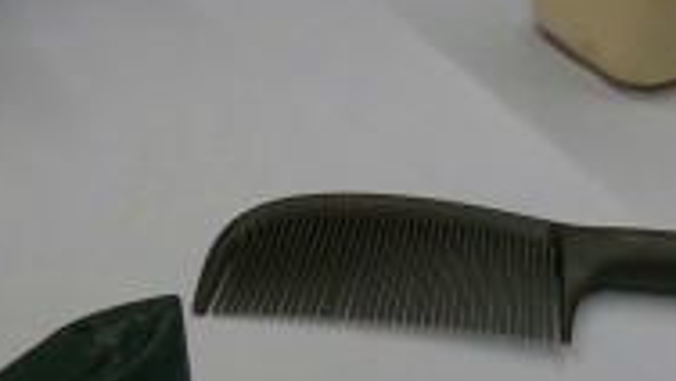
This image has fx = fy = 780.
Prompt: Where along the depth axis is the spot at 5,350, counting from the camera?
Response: approximately 0.219 meters

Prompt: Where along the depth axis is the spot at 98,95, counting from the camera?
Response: approximately 0.318 meters

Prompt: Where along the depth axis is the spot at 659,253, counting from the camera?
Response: approximately 0.216 meters

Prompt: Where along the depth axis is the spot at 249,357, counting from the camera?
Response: approximately 0.213 meters

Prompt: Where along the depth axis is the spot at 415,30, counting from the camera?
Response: approximately 0.359 meters

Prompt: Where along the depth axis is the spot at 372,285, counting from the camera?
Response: approximately 0.226 meters

